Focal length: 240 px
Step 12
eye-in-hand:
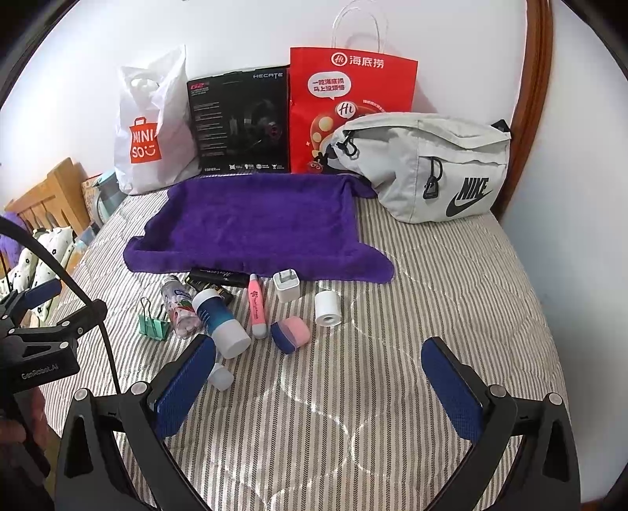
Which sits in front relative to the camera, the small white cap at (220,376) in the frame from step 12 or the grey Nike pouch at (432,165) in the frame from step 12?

the small white cap

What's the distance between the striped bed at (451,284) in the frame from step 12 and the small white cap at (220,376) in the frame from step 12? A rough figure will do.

12 inches

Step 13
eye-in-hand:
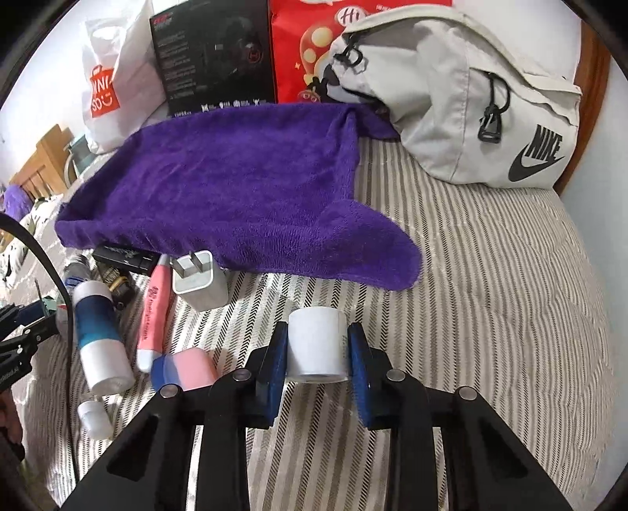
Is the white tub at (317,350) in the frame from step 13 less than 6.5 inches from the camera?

yes

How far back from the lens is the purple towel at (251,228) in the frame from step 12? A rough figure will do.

14 inches

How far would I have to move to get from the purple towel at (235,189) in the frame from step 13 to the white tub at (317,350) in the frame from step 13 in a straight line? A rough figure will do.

6 inches

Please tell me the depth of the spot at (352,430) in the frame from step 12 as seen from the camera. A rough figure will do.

7 inches

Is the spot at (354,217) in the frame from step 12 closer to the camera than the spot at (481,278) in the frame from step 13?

no

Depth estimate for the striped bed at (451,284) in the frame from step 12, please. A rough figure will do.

12 inches

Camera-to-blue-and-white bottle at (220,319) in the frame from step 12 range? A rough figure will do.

9 inches

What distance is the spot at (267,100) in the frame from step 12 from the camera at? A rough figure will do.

14 inches

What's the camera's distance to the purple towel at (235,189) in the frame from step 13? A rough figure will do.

8 inches

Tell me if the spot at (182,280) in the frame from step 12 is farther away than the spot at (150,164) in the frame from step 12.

no

